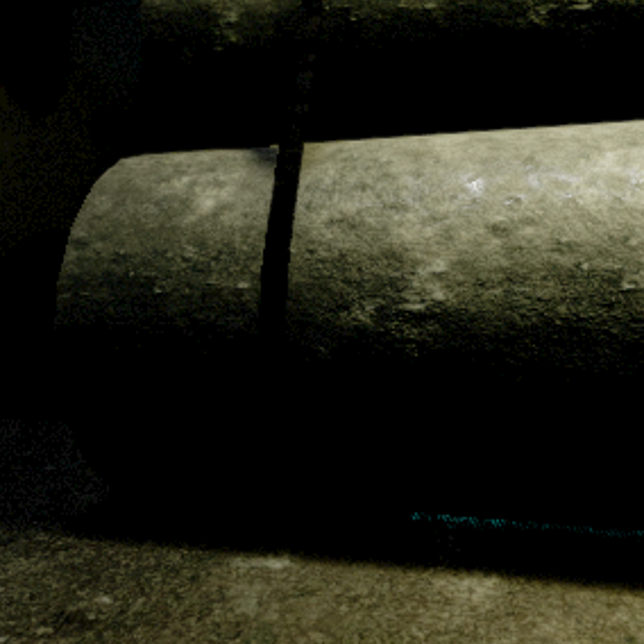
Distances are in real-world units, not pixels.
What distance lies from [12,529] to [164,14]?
3070 mm

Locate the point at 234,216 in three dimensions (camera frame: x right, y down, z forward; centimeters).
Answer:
(-43, -53, 351)

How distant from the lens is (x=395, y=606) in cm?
302

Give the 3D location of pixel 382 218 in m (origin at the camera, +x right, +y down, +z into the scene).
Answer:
(0.27, -0.49, 3.30)

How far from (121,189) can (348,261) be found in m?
1.40

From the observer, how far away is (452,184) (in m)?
3.33

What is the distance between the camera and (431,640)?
2.78 m

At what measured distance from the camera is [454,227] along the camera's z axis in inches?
126

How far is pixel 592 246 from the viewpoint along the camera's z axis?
3.02m

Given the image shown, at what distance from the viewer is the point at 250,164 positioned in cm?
379

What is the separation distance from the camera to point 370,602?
3.05 metres

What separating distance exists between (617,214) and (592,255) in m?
0.21

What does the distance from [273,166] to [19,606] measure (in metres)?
2.29

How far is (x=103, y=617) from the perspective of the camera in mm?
2985

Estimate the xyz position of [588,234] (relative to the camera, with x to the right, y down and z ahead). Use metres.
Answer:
(1.11, -0.38, 3.04)

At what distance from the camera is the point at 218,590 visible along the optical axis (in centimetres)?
317
